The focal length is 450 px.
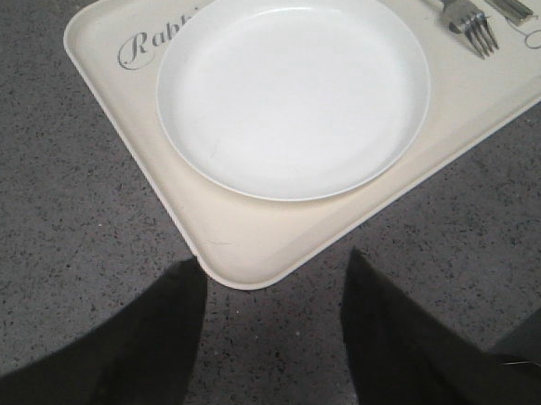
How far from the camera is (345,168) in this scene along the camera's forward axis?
0.974ft

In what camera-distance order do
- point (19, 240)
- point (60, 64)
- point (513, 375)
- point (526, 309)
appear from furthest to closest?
point (60, 64), point (19, 240), point (526, 309), point (513, 375)

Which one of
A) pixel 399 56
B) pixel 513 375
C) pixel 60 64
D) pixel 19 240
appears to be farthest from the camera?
pixel 60 64

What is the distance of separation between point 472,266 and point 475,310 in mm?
26

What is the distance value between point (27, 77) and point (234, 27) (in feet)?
0.541

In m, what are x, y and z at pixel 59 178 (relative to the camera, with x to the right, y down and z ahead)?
(-0.143, -0.016, 0.313)

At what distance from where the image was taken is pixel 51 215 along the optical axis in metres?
0.302

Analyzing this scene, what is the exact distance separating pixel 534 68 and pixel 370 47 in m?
0.115

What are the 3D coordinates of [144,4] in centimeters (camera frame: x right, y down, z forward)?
(-10.4, -16.4, 37.6)

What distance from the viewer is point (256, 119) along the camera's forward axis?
0.319m

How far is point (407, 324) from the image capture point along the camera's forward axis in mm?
87

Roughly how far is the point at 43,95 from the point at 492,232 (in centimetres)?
32.8

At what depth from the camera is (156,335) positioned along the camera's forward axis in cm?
9.0

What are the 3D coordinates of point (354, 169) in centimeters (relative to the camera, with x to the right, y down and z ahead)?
(5.5, -2.1, 29.6)

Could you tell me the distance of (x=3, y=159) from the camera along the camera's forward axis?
32.4cm

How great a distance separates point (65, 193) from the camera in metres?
0.308

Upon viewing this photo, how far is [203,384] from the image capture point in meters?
0.252

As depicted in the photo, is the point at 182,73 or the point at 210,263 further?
the point at 182,73

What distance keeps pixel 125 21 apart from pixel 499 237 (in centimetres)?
31.9

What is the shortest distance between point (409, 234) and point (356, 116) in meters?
0.090

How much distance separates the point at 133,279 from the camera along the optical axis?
28.0cm

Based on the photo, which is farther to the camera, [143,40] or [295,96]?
[143,40]
